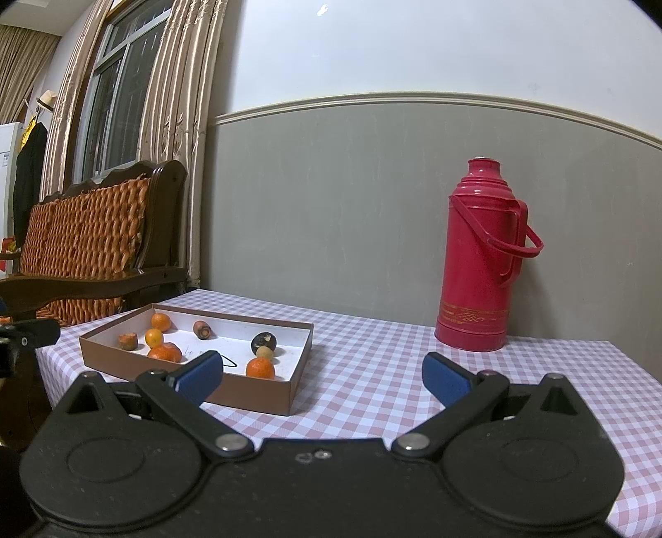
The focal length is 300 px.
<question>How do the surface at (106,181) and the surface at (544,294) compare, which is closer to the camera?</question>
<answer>surface at (544,294)</answer>
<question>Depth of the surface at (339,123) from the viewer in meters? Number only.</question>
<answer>0.721</answer>
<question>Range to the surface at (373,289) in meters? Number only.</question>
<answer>0.747</answer>
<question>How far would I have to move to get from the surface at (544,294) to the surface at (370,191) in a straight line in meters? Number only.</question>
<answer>0.488</answer>
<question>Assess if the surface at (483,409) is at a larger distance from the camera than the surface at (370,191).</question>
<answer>No.</answer>
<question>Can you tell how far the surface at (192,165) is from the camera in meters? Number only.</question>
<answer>0.848</answer>
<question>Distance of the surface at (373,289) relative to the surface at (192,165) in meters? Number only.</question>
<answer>0.656</answer>
